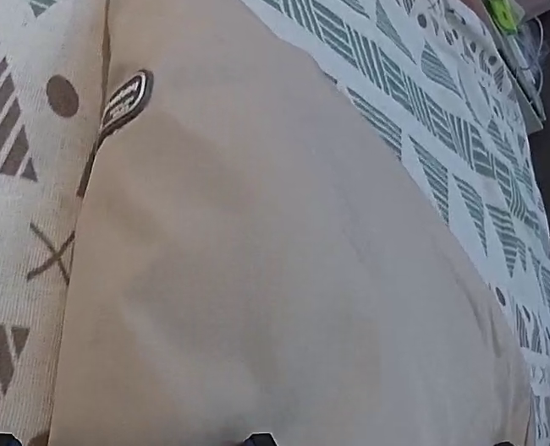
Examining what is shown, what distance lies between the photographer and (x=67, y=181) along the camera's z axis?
15.5 cm

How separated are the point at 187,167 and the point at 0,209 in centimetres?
5.5

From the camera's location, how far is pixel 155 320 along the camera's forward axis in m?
0.12

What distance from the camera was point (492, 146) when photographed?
0.60 meters

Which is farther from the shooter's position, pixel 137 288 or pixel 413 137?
pixel 413 137

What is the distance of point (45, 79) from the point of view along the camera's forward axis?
161 millimetres

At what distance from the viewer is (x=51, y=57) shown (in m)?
0.17

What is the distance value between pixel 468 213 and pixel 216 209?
369 millimetres

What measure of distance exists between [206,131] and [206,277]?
45mm

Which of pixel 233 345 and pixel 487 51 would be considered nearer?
pixel 233 345

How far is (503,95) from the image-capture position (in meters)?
0.79

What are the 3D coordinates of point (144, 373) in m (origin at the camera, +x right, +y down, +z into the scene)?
(-0.030, 0.035, 0.115)

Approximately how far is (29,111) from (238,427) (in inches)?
4.57

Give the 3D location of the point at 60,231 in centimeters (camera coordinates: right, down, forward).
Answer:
(-6.4, 0.2, 14.7)

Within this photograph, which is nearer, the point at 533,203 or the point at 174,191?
the point at 174,191

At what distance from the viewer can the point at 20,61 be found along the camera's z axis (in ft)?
0.51

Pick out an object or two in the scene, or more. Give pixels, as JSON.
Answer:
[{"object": "folded beige garment", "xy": [251, 272]}]

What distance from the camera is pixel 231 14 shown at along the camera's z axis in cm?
18.8
